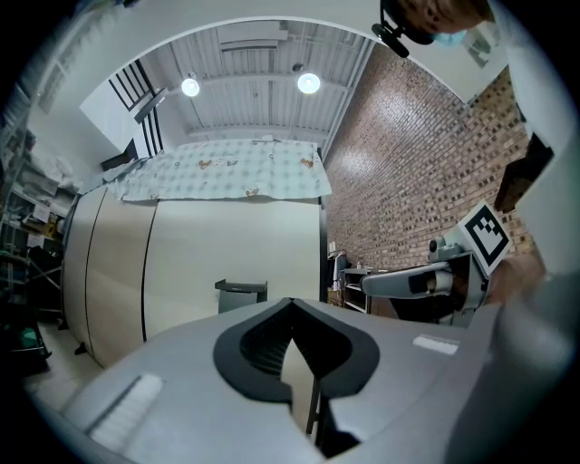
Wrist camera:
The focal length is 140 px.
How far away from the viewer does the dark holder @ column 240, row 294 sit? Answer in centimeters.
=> 42.4 cm.
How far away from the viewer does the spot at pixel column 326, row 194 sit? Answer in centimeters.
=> 61.1 cm.
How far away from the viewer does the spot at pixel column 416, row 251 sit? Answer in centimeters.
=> 141.0 cm.
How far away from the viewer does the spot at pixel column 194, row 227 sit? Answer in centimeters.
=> 57.7 cm.
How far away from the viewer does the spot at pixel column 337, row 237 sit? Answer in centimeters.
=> 385.3 cm.
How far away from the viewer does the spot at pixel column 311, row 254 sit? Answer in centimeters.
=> 58.2 cm.
